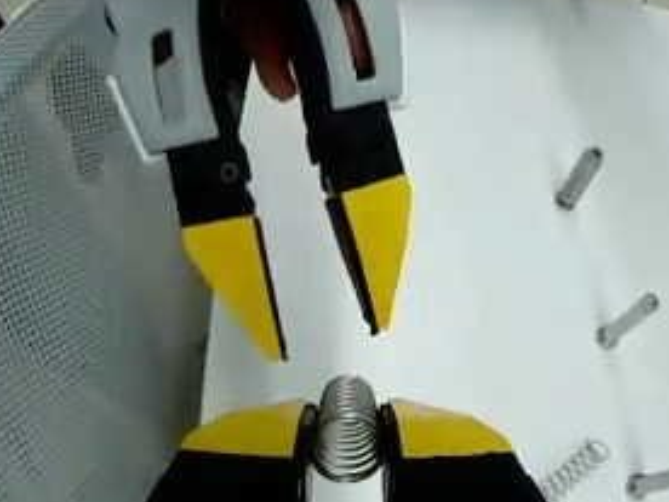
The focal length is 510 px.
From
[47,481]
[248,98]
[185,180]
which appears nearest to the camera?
[185,180]

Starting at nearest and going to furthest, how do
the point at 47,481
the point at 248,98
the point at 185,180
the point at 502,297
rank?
the point at 185,180
the point at 47,481
the point at 502,297
the point at 248,98

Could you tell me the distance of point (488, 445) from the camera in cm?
9.0

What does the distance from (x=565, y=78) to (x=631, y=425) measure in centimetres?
30.9

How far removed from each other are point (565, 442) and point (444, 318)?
0.355 ft

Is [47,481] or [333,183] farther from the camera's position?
[47,481]

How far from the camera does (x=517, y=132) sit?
384 mm

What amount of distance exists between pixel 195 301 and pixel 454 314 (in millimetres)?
168

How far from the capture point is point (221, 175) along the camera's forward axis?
13.8 cm

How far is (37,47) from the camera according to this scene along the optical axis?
21.7cm

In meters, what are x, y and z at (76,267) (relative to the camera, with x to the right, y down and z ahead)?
(-0.144, 0.013, 0.261)

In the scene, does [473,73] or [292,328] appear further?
[473,73]

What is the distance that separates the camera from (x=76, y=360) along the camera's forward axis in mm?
258

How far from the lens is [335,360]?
0.293 meters

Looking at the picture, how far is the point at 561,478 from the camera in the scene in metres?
0.256

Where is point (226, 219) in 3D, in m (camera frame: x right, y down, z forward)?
(-0.030, -0.008, 0.140)

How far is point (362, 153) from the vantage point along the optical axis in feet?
0.469

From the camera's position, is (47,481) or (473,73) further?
(473,73)

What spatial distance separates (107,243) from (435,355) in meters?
0.202

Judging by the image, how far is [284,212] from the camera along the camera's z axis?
342mm

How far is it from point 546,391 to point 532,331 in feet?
0.132

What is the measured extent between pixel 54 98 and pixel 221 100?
0.155 m

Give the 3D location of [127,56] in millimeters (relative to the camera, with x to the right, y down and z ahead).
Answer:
(-59, -53, 128)
